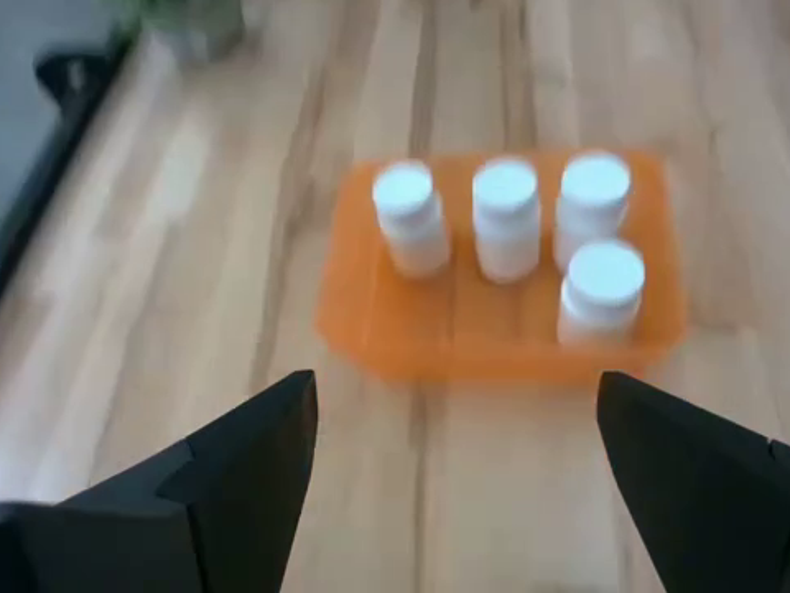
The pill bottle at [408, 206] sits 0.231 metres from the gripper's fingertips.
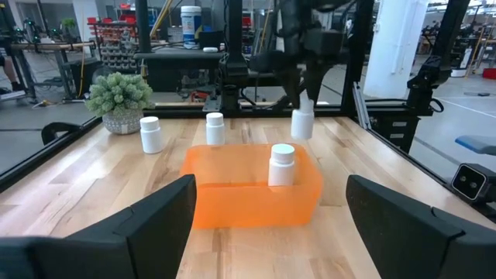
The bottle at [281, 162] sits 0.277 metres from the gripper's fingertips.
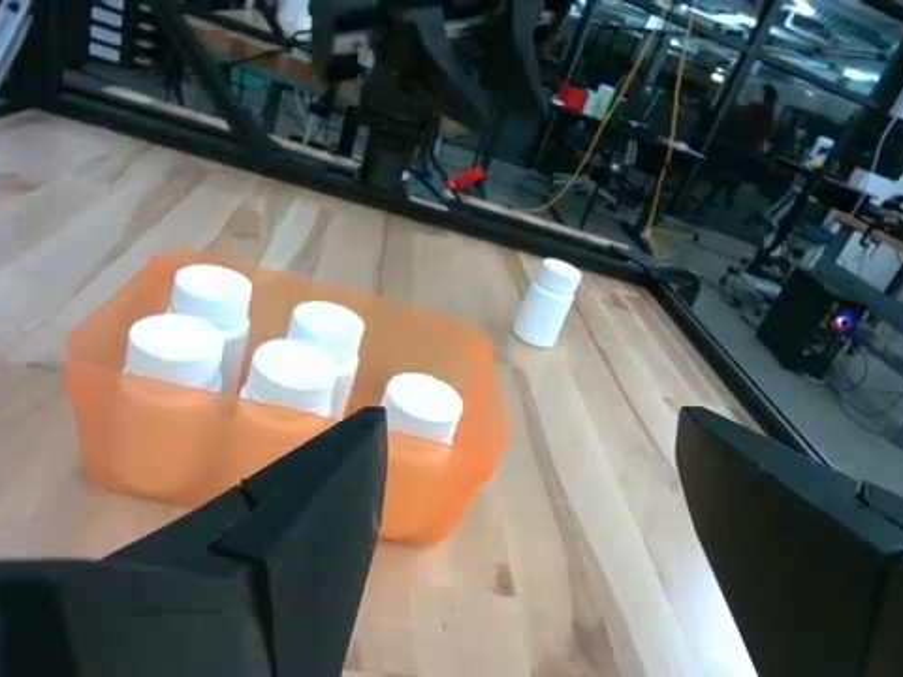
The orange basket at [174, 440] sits 0.192 metres from the gripper's fingertips.
